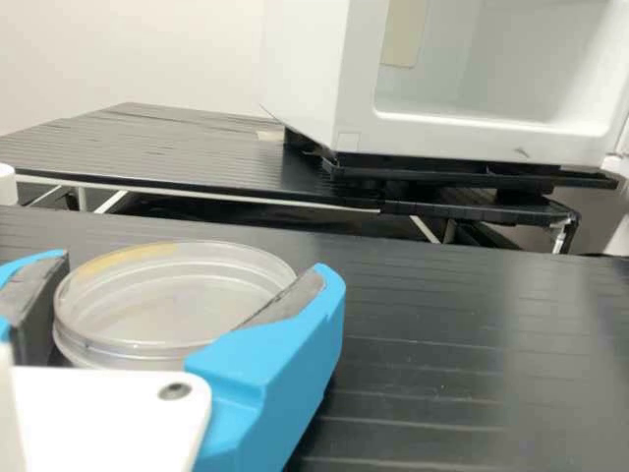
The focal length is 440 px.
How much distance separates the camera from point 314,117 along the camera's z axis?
416mm

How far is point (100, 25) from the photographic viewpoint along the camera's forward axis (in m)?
0.939

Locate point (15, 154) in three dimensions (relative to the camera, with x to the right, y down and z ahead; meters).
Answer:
(-0.269, -0.072, 0.400)

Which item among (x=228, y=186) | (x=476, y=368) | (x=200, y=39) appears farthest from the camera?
(x=200, y=39)

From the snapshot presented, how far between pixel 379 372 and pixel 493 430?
0.041 metres

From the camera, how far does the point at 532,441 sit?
0.461 ft

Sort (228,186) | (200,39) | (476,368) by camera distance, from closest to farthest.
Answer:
(476,368) < (228,186) < (200,39)

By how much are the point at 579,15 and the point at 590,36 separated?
0.030 m

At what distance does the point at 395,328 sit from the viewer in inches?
7.52

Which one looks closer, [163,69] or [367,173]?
[367,173]

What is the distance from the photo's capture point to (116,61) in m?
0.970

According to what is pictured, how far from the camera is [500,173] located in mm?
432

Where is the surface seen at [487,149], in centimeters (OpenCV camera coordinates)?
(16.0, -7.9, 41.1)

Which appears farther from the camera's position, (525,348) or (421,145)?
(421,145)

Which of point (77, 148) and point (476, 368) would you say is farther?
point (77, 148)

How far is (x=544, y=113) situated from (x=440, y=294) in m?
0.374

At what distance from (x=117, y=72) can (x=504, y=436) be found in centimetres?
106.0

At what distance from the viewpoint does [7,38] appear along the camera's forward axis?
942mm

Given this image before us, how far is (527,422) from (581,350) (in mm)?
65

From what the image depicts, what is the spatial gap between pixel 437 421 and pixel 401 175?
284 mm

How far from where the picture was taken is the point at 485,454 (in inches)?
5.24

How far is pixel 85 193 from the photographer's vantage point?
38.1 cm

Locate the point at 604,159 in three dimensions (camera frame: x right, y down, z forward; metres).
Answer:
(0.285, -0.074, 0.437)
